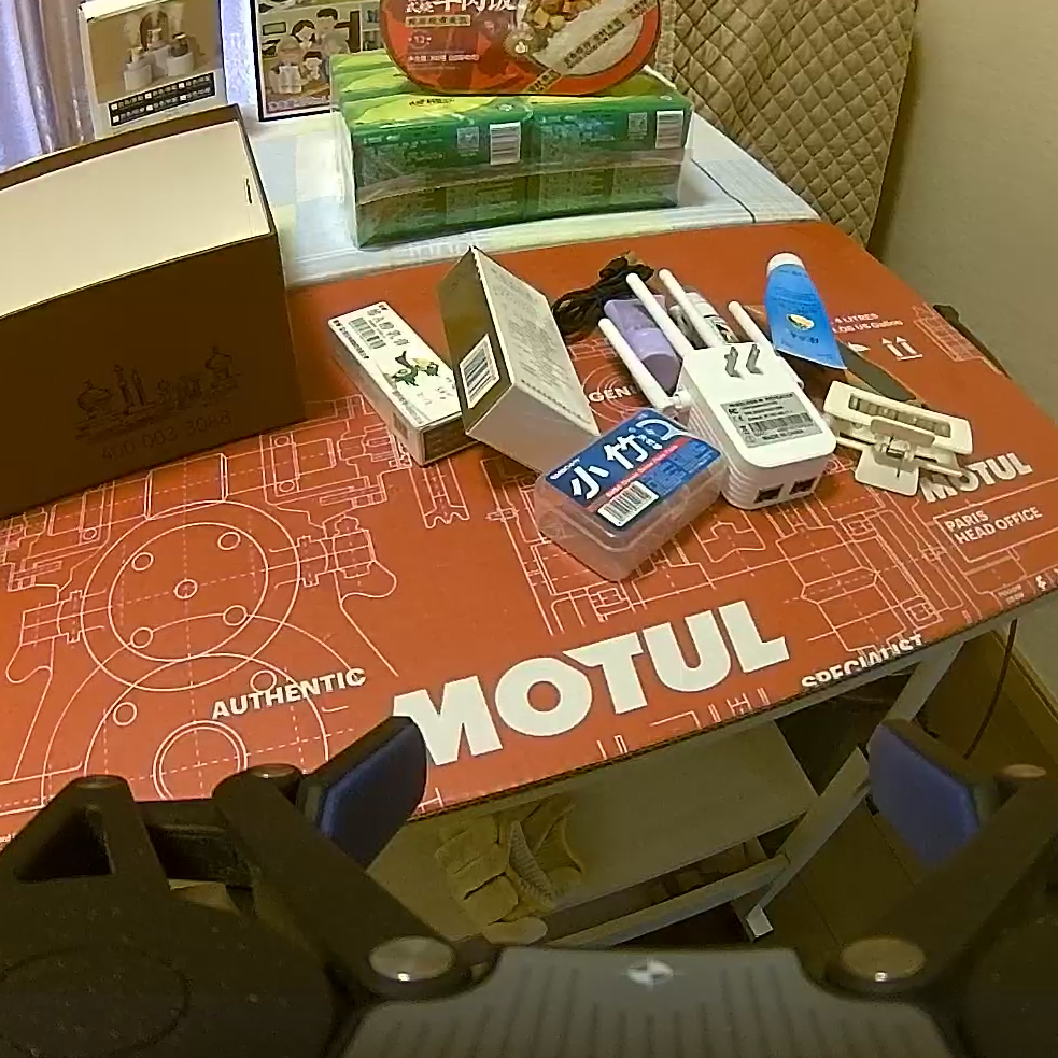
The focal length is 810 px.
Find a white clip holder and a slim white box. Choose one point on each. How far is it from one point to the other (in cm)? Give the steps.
White clip holder: at (900, 421), depth: about 44.0 cm
Slim white box: at (394, 383), depth: about 41.0 cm
Gap in the image plane: about 28.0 cm
Depth gap = 44.0 - 41.0 = 3.0 cm
Straight-line distance = sqrt(gap in the image plane^2 + depth gap^2) = sqrt(28.0^2 + 3.0^2) = 28.2 cm
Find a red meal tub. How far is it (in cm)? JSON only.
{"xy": [529, 17], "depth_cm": 51.3}
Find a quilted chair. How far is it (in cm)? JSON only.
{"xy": [792, 66], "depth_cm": 94.5}
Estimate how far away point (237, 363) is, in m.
0.374
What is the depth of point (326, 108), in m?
0.741
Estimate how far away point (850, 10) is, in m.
0.910
